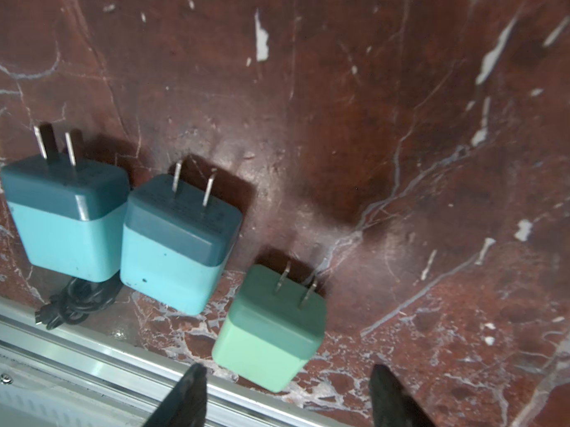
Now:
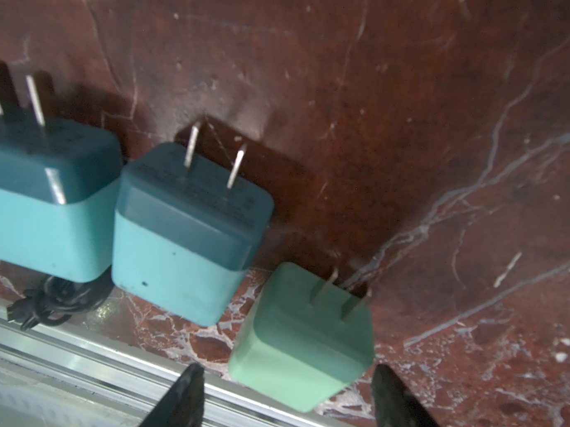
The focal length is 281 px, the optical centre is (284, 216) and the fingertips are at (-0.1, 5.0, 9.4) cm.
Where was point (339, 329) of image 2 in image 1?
[296, 315]
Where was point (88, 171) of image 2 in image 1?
[105, 196]
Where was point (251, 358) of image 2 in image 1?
[229, 343]
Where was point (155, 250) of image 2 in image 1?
[152, 253]
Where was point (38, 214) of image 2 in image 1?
[68, 229]
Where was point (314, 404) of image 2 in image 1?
[284, 385]
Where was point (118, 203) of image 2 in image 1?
[125, 218]
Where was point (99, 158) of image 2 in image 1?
[113, 186]
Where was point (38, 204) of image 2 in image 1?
[69, 221]
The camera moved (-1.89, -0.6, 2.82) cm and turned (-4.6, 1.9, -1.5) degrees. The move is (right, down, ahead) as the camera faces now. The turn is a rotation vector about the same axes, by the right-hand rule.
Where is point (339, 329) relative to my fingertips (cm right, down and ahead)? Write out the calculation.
Match in image 1: (296, 315)
Lens distortion: small
Corrected for the turn = (296, 315) rotated by (4.6, -1.9, 1.5) degrees = (284, 290)
Shift in x = 284 − 339 = -55 px
Pixels from centre = 284 − 284 = 0 px
Depth = (focal length × move right − pixels from centre × move ahead) / shift = (281 × (-1.89) − 0 × 2.82) / (-55) = (-531.09 − 0) / (-55) = -531.09 / (-55) = 9.7 cm
Right of the camera ≈ 1.9 cm
Down from the camera ≈ 3.6 cm
Offset = (right, down, depth) − fingertips = (1.9, 3.6, 9.7) − (-0.1, 5.0, 9.4) = (2.0, -1.4, 0.3) cm
Between the fingers? maybe
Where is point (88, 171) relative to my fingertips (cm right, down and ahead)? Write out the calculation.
Match in image 1: (105, 196)
Lens distortion: small
Corrected for the turn = (105, 196) rotated by (4.6, -1.9, 1.5) degrees = (91, 167)
Shift in y = 167 − 171 = -4 px, too small to triangulate
Depth ≈ 8.2 cm
Right of the camera = (x − centre x) × depth / focal length = (88 − 284) × 8.2 / 281 = -5.7 cm
Down from the camera = (y − centre y) × depth / focal length = (171 − 216) × 8.2 / 281 = -1.3 cm
Offset = (right, down, depth) − fingertips = (-5.7, -1.3, 8.2) − (-0.1, 5.0, 9.4) = (-5.6, -6.3, -1.2) cm
Between the fingers? no
